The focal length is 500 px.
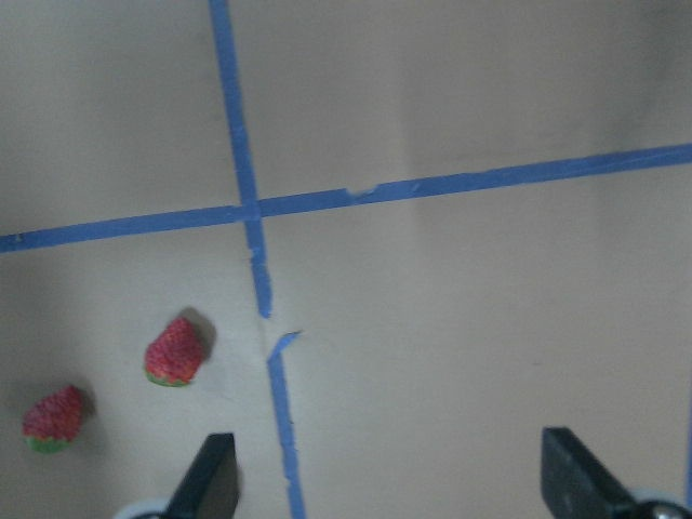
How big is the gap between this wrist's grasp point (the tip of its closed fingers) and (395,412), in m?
0.141

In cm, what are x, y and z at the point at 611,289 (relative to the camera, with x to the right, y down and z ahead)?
(14.4, 1.5, 27.3)

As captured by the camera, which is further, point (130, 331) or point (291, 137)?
point (130, 331)

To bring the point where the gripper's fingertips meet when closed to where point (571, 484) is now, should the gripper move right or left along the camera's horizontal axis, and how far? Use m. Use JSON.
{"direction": "right", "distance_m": 0.044}

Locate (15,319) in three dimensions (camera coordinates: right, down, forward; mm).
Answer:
(-199, 35, 300)

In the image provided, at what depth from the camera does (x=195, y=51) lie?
258 mm

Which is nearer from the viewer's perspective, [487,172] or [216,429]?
[487,172]

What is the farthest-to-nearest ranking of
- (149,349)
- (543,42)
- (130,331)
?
(130,331)
(149,349)
(543,42)

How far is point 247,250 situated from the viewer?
0.280 meters

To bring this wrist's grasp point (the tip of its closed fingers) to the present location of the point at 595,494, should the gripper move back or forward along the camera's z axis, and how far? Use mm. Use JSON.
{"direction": "back", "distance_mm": 47}

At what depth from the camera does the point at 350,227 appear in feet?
0.896

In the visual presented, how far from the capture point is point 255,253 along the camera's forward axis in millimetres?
280

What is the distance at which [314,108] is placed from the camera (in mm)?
260

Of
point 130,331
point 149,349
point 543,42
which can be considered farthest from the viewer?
point 130,331

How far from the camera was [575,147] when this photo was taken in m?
0.257

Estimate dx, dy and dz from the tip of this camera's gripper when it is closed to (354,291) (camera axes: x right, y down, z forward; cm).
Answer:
(-0.9, -4.1, 12.1)

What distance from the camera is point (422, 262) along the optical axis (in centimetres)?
27.5

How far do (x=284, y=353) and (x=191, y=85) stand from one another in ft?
0.508

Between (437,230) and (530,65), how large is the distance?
0.308 feet

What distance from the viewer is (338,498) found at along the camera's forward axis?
0.313 meters

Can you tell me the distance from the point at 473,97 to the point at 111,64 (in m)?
0.188

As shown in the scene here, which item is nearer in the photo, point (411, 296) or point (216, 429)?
point (411, 296)

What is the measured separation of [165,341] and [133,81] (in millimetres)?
139

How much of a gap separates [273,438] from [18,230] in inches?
7.54

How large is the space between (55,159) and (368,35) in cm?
18.2

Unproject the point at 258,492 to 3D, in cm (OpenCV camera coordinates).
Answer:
(-5.6, 14.5, 31.5)

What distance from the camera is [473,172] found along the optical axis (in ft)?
0.862
